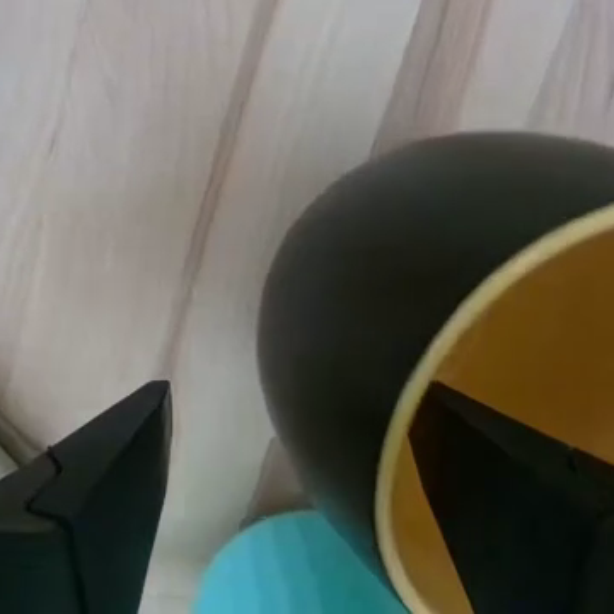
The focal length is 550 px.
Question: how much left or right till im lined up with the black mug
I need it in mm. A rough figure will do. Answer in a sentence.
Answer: Compared with the fingertips, the black mug sits off to the side by 32 millimetres to the right.

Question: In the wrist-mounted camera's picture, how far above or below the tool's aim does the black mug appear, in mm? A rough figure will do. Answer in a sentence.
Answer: The TCP, moving up or down in the tool frame to center on the black mug, needs to go 41 millimetres up.

